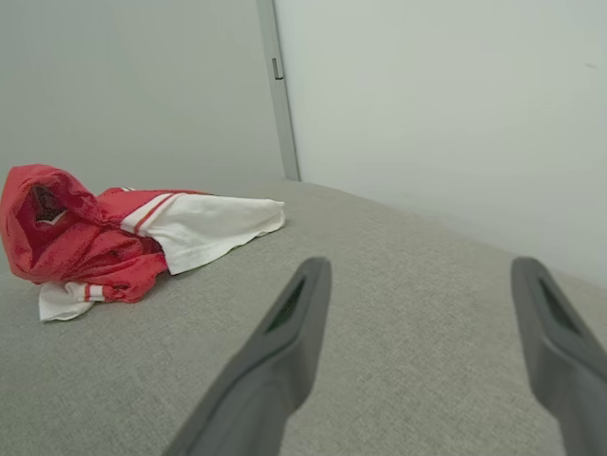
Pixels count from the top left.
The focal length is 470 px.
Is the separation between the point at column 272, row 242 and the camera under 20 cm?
nope

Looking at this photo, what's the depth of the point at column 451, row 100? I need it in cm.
60.6 cm

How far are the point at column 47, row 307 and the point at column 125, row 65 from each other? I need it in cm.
42.5 cm

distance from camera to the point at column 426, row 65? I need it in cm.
62.0 cm

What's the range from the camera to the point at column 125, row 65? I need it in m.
0.726 m

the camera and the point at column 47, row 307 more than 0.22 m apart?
yep

